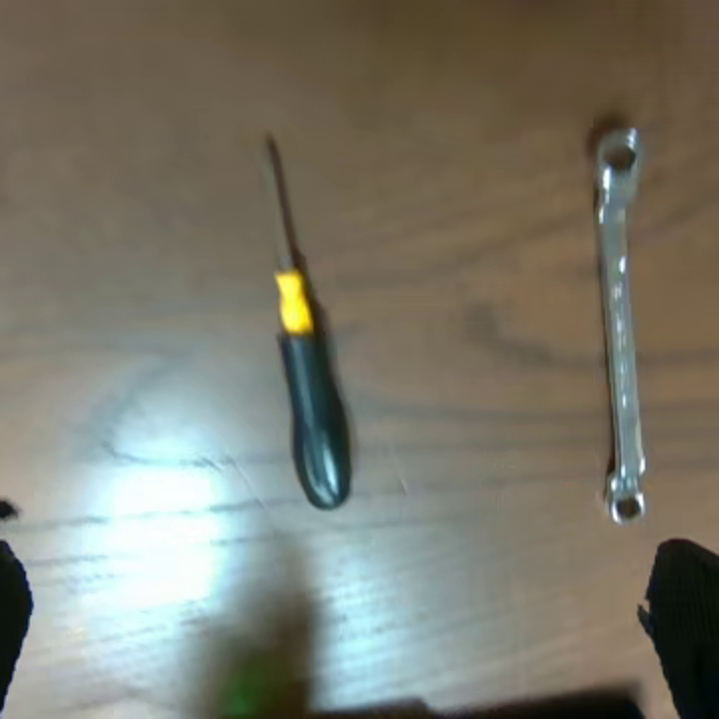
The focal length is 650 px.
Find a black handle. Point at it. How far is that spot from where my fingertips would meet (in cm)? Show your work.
Where the fingertips would meet: at (330, 594), depth ≈ 9.5 cm
Black handle: at (322, 438), depth ≈ 26.3 cm
Ahead = object depth − fingertip depth = 26.3 − 9.5 = 16.8 cm
Right of the fingertips ≈ -0.3 cm
Down from the fingertips ≈ -0.2 cm
Distance = √(ahead² + right² + down²) = √(16.8² + (-0.3)² + (-0.2)²) = 16.8 cm
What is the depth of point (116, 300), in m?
0.27
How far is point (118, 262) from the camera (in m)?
0.26
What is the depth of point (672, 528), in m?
0.29
